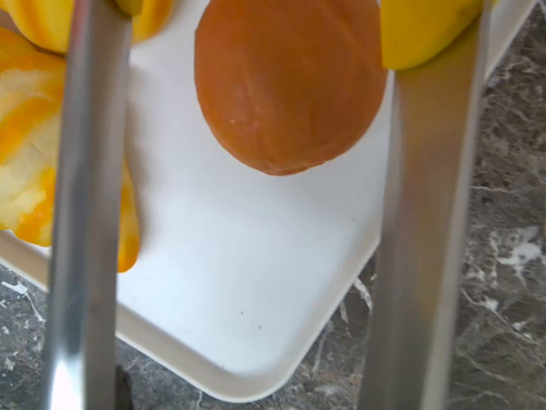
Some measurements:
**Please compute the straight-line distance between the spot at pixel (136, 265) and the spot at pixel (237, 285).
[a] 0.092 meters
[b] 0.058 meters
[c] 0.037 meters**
[b] 0.058 meters

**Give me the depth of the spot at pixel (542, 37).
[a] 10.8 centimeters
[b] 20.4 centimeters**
[b] 20.4 centimeters

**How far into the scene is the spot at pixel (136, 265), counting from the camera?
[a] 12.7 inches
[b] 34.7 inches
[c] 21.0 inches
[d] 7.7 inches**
[d] 7.7 inches

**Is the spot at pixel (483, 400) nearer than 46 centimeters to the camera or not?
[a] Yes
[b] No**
[a] Yes

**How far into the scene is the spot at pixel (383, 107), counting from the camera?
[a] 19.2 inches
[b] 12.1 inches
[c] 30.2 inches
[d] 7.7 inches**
[d] 7.7 inches

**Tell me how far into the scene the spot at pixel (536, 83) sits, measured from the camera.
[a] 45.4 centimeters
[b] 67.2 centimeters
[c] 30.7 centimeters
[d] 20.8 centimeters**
[d] 20.8 centimeters

